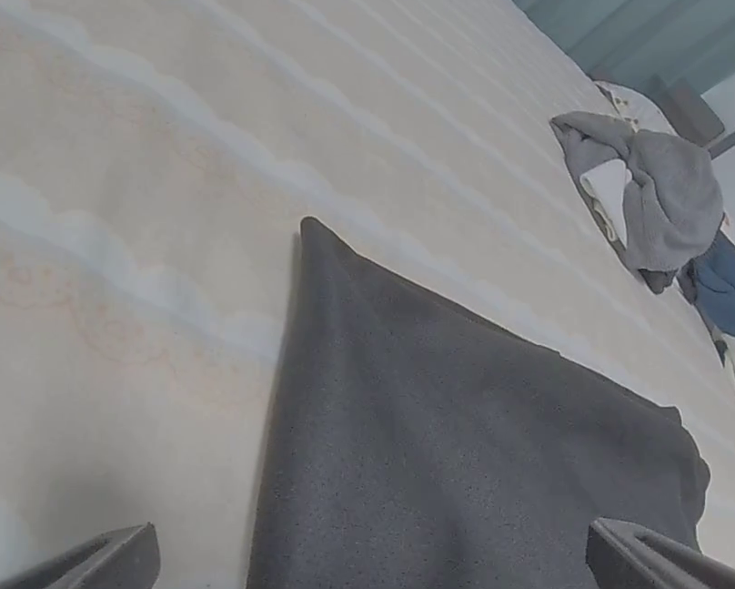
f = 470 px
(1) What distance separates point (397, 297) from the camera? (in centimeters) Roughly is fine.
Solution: 18 centimeters
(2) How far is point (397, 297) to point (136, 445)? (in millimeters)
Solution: 108 millimeters
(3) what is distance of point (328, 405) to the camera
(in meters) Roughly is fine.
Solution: 0.13 meters
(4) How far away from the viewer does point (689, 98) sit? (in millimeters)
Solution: 1446 millimeters
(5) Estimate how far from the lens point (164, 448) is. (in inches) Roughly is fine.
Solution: 4 inches
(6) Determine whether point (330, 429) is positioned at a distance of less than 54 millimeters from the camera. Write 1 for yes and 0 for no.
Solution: 0
